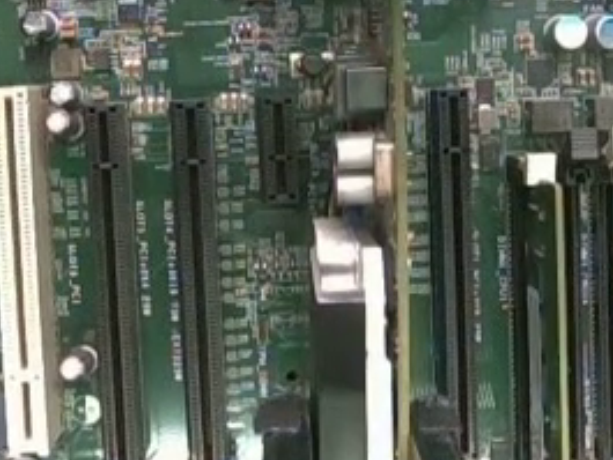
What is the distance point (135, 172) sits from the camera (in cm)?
22.1

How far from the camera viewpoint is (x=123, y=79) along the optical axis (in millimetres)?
218

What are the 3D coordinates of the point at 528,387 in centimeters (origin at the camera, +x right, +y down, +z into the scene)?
(5.5, 3.8, 23.0)

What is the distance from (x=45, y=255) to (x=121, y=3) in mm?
63

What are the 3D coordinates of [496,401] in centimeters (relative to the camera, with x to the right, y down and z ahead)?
(4.7, 4.2, 23.3)

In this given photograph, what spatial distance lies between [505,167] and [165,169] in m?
0.08

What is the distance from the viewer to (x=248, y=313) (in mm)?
228

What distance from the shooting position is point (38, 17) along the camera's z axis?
0.21 m

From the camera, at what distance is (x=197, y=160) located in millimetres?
220

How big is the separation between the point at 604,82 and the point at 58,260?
0.14m

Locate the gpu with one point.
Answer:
(350,297)

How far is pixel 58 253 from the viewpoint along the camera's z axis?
0.729 feet

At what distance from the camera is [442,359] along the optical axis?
228mm

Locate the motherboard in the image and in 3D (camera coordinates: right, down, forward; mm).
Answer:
(151, 19), at (-37, -51, 216)

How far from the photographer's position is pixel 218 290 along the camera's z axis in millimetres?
226
